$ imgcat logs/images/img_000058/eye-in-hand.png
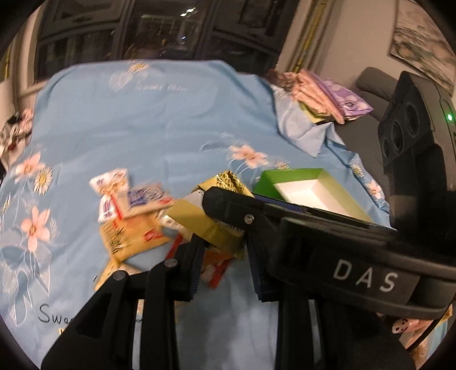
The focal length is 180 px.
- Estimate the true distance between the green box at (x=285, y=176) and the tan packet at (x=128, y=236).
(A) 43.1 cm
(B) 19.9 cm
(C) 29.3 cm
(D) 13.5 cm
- C
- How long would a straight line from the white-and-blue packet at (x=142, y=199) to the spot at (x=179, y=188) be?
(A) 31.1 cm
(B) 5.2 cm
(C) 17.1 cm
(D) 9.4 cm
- D
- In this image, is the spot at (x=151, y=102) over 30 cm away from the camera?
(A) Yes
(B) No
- A
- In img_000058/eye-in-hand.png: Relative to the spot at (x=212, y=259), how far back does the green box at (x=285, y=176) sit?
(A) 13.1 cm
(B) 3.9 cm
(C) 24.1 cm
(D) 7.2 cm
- A
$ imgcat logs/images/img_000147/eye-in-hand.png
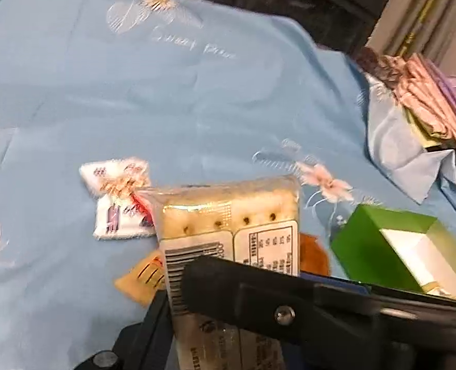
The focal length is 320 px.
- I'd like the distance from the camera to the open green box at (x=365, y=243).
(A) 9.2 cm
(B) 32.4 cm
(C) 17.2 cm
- B
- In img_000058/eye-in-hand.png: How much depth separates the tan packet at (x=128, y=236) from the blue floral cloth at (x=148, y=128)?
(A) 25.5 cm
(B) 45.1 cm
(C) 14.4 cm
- A
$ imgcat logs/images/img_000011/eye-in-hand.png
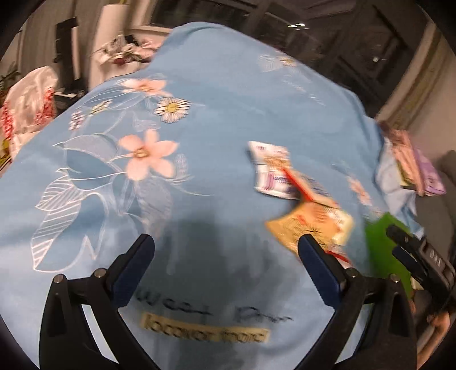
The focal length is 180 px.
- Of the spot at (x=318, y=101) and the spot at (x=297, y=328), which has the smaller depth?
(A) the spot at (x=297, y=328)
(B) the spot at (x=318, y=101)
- A
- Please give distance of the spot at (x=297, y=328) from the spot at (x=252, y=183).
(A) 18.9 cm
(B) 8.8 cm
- A
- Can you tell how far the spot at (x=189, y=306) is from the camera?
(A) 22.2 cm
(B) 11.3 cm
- B
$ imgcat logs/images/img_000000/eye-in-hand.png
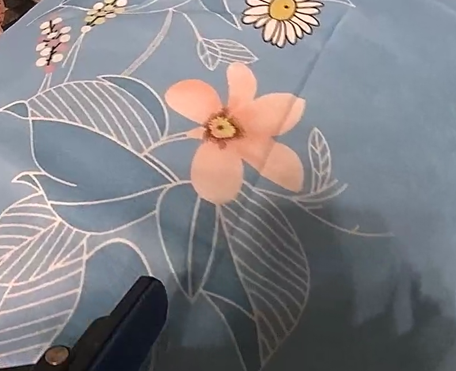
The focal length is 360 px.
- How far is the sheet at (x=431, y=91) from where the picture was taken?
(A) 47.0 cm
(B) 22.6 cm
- B
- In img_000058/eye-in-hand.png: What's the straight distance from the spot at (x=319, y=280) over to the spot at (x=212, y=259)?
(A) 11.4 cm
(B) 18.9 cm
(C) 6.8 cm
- B
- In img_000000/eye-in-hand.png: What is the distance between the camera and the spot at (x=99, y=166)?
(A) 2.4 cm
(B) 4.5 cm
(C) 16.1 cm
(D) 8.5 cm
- C
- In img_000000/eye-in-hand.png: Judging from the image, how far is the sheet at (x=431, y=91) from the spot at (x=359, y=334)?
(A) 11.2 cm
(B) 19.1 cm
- B
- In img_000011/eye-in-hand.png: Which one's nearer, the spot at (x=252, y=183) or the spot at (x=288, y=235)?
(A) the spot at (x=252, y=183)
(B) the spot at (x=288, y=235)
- B
